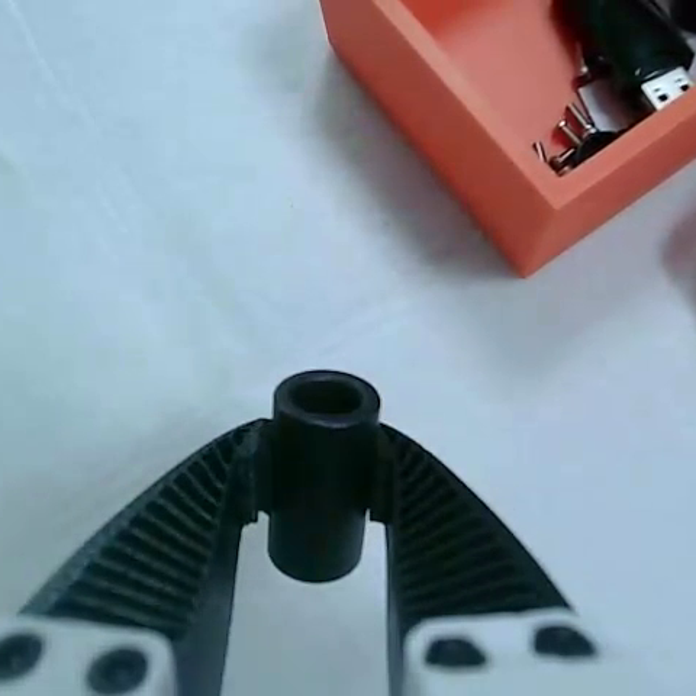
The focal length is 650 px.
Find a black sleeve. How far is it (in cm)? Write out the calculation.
Location: (324, 506)
Edge pixels: (322, 582), (328, 372)
Size in pixels = √((328 − 322)² + (582 − 372)²) = 210 px
Actual size ≈ 4.3 cm
Depth = focal length × actual size ÷ size in pixels = 650 × 4.3 ÷ 210 = 13.3 cm
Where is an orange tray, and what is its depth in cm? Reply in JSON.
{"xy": [444, 144], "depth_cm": 17.8}
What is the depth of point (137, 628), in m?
0.081
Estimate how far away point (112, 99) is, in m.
0.224
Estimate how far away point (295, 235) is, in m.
0.204
